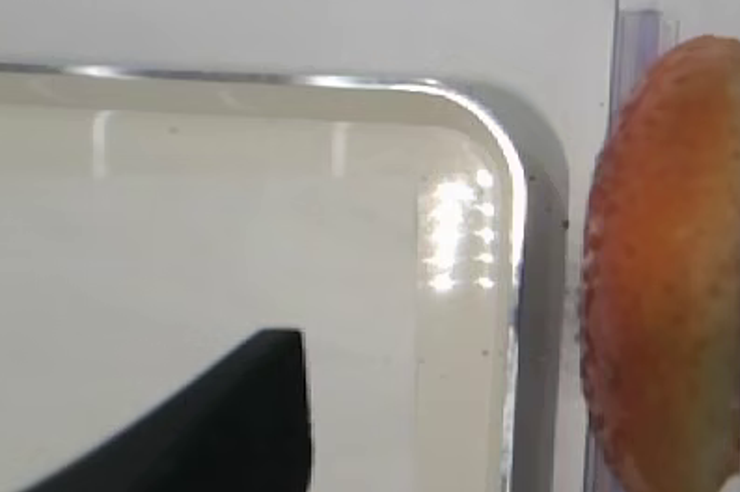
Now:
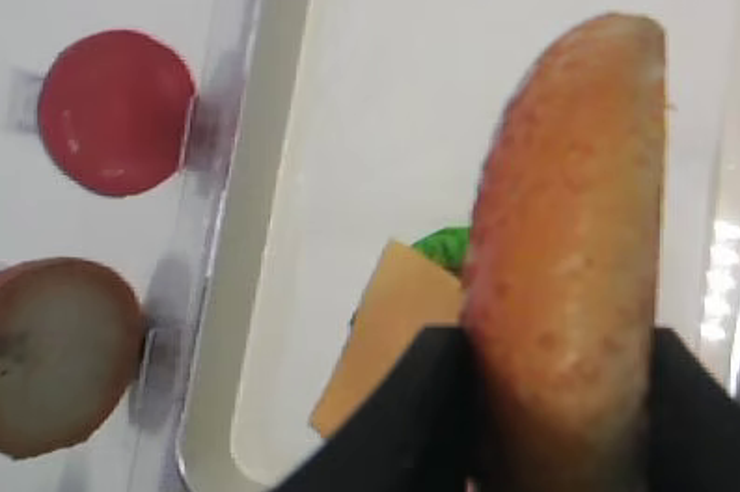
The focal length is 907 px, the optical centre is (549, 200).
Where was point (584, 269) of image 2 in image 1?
moved
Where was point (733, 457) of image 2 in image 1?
on the gripper
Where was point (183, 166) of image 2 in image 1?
out of view
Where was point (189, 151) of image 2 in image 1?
out of view
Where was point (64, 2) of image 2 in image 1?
out of view
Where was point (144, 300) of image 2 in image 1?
out of view
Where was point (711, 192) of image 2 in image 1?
out of view
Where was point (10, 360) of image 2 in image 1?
out of view
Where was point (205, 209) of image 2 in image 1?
out of view
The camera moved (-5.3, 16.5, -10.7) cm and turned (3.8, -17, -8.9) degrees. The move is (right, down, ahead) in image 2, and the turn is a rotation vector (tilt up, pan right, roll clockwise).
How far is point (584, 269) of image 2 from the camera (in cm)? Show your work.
In image 1: it moved, so can't triangulate
Estimated depth ≈ 10.0 cm
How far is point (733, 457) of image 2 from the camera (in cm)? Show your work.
In image 1: it moves with the camera, so can't triangulate
Estimated depth ≈ 8.4 cm
